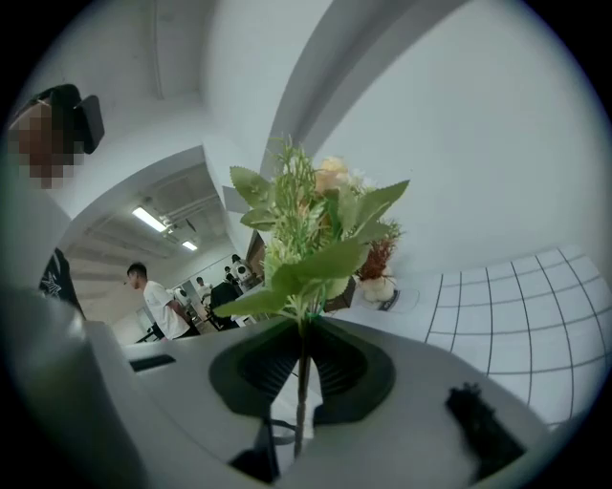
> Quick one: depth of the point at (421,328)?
0.22 m
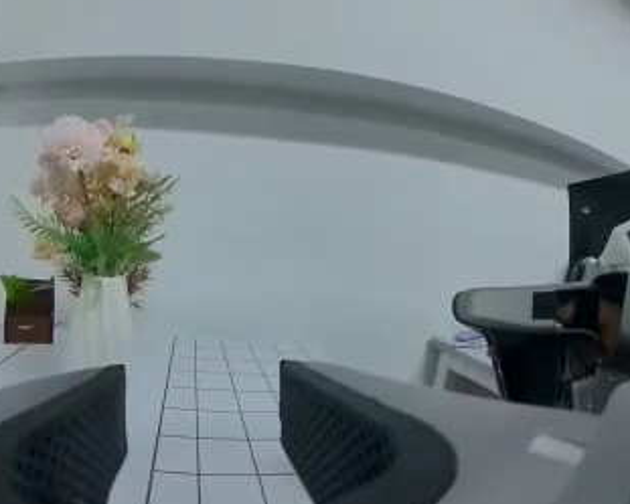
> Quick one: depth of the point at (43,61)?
0.50 m
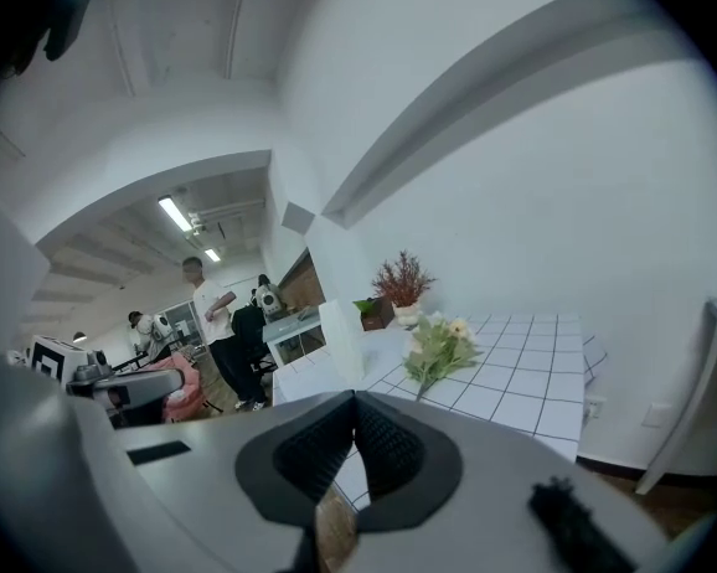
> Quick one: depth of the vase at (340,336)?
0.42 m
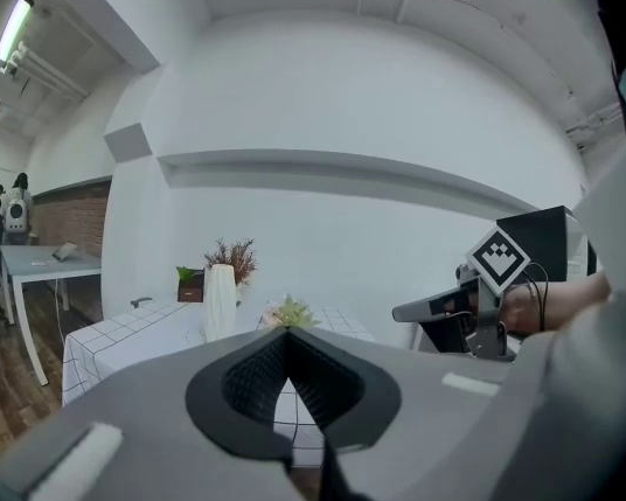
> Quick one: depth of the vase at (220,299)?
0.34 m
